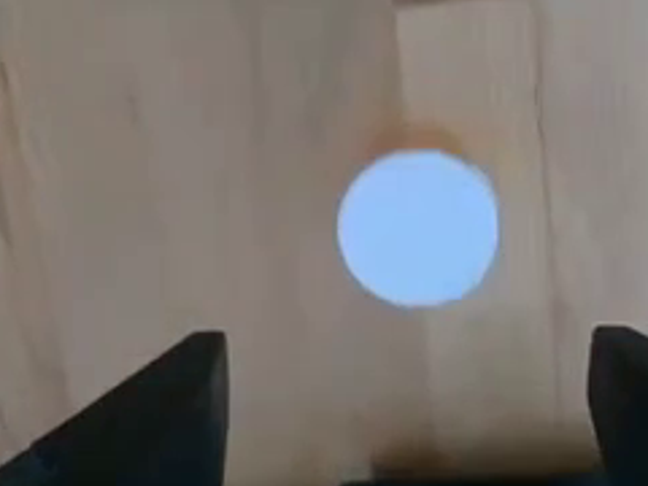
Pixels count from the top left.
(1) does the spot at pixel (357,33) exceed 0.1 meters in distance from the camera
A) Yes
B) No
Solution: A
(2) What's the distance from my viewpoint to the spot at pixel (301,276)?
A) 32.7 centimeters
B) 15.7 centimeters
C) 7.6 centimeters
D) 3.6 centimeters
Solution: A
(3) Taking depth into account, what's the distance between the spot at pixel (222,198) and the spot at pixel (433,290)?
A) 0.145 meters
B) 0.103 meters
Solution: B
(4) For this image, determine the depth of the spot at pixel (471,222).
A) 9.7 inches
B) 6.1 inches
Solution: A
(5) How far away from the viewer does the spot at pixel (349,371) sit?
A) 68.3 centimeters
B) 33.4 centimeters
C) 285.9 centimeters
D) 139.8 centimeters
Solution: B
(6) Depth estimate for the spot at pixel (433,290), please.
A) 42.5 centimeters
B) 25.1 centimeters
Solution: B
